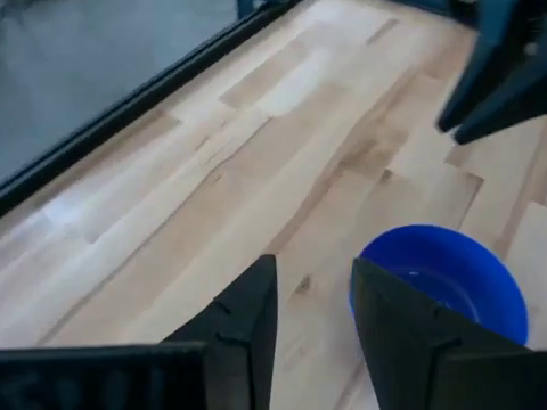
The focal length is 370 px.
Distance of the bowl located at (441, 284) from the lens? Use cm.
The bowl located at (441, 284) sits about 29.7 cm away.
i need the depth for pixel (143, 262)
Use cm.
Close to 32.5 cm.
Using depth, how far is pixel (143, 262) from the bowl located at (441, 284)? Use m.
It comes to 0.254 m.
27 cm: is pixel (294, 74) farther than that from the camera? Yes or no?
yes
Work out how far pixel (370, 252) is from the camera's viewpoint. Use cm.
Approximately 27.9 cm.
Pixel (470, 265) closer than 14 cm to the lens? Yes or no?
no
